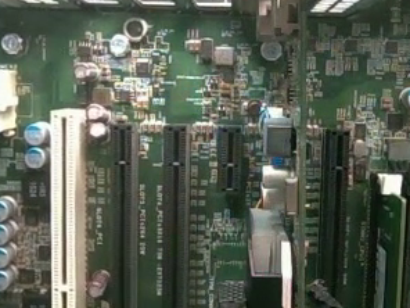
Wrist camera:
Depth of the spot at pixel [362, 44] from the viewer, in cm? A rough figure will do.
about 21 cm
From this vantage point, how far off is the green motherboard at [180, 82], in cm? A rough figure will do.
about 21 cm
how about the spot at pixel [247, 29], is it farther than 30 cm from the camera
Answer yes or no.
no
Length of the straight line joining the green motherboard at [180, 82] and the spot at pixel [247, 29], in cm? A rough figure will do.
about 3 cm
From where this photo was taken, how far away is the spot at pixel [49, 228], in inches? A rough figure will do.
about 9 in
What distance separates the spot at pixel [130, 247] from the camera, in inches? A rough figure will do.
about 9 in
